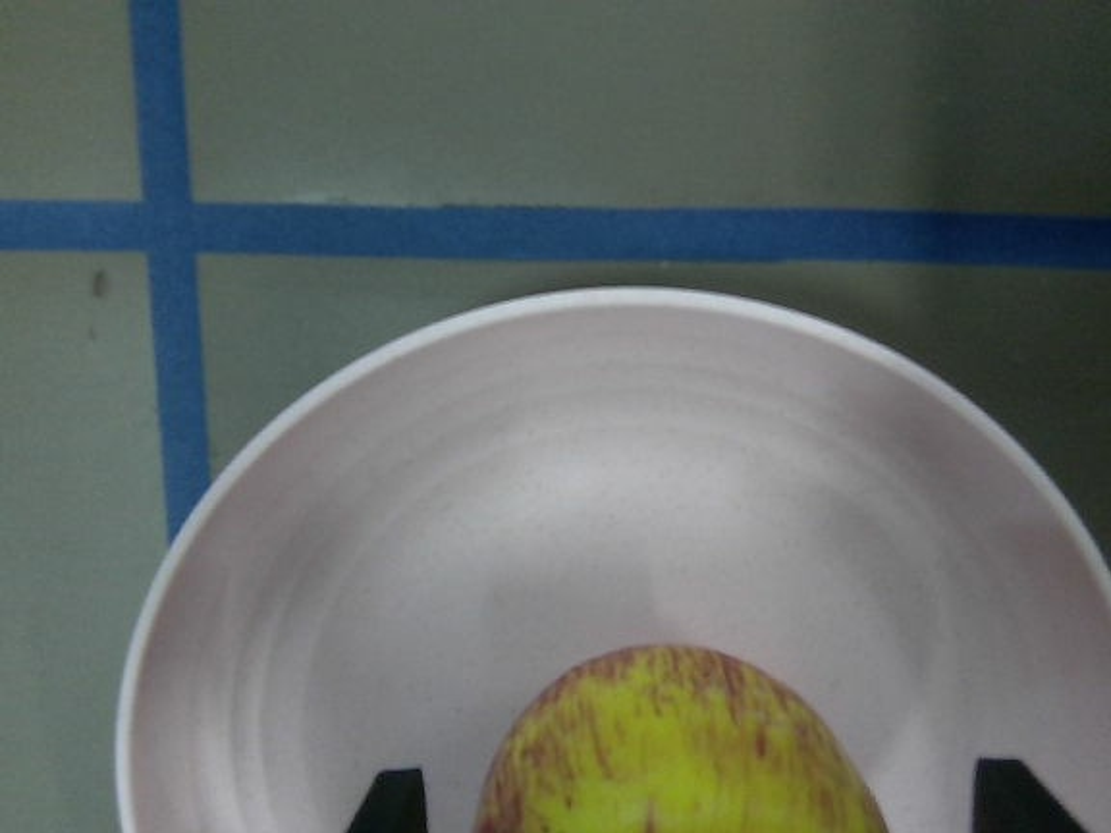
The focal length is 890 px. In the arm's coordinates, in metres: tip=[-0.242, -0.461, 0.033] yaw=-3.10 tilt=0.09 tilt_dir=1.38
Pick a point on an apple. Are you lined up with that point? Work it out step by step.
Apple: pixel (666, 789)
Spot straight below the gripper: (682, 695)
Offset right in the image ≈ -0.005 m
Offset up in the image ≈ 0.018 m, after correcting for the viewing angle (in raw pixels, the point is below the landing spot)
Image right, in the arm's axes = (cos(yaw), sin(yaw)) = (cos(-3.10), sin(-3.10)) = (-0.999, -0.042)
Image up, in the arm's axes = (-sin(yaw), cos(yaw)) = (0.042, -0.999)
Move = offset right × image right + offset up × image up = -0.005 × (-0.999, -0.042) + 0.018 × (0.042, -0.999) = (0.006, -0.018) m
Goal = tip + move = (-0.242, -0.461) + (0.006, -0.018) = (-0.236, -0.479) m
Distance to move = √(0.006² + (-0.018)²) = 0.019 m
Lined up (within 0.02 m)? 0.019 < 0.02, so yes
